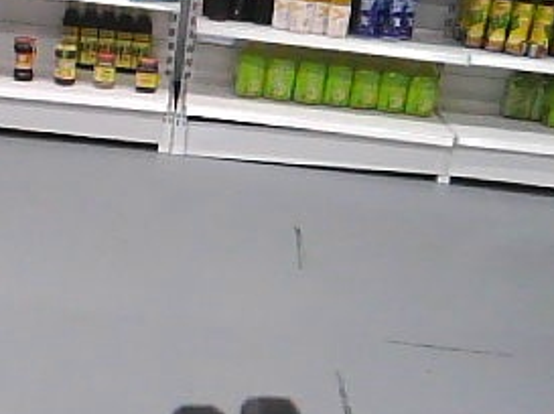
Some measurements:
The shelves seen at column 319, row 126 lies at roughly 3.25 m from the camera.
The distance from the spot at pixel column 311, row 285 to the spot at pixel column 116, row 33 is 1.34 m.
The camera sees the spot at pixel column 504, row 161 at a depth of 3.34 m.
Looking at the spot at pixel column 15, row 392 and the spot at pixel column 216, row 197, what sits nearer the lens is the spot at pixel column 15, row 392.
